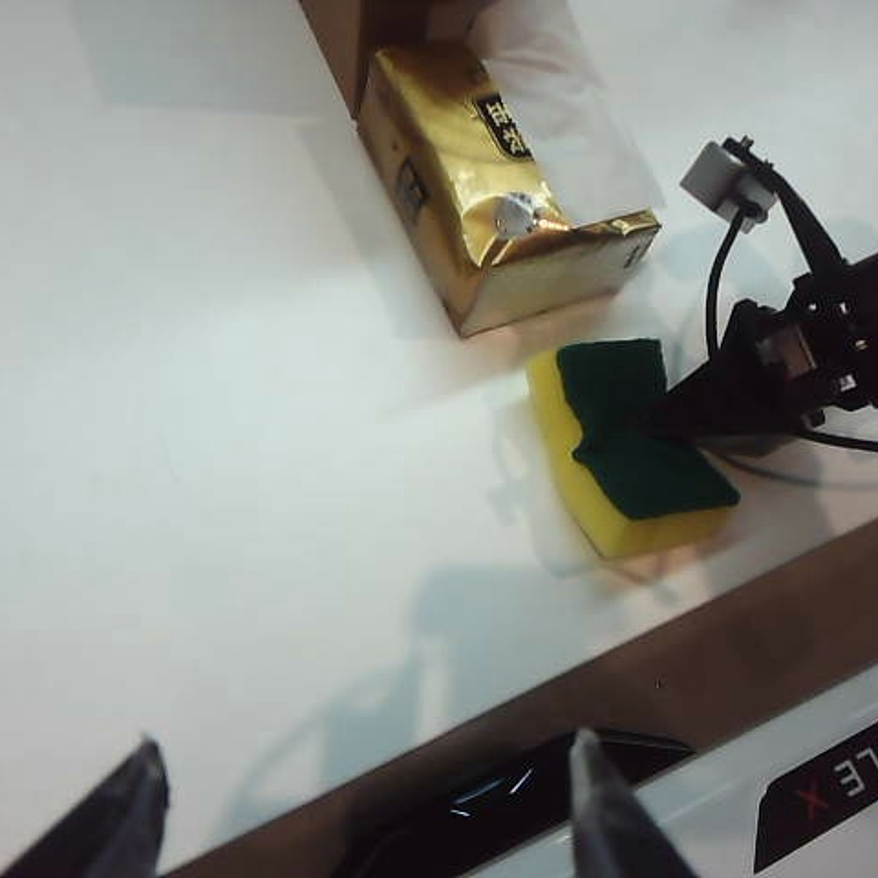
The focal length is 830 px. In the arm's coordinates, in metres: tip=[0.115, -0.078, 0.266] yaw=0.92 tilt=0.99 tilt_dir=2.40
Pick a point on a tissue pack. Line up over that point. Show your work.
Tissue pack: at (489, 203)
Spot straight below the gripper: (328, 840)
Gap right in the picture ≈ 0.050 m
Gap up in the picture ≈ 0.260 m
Picture right, in the arm's axes = (cos(yaw), sin(yaw)) = (cos(0.92), sin(0.92)) = (0.606, 0.796)
Picture up, in the arm's axes = (-sin(yaw), cos(yaw)) = (-0.796, 0.606)
Move = gap right · picture right + gap up · picture up = 0.050 · (0.606, 0.796) + 0.260 · (-0.796, 0.606) = (-0.177, 0.197) m
Target = tip + move = (0.115, -0.078) + (-0.177, 0.197) = (-0.062, 0.119) m
Distance to move = √((-0.177)² + 0.197²) = 0.265 m
Lined up before the move (within 0.02 m)? 0.265 ≥ 0.02, so no
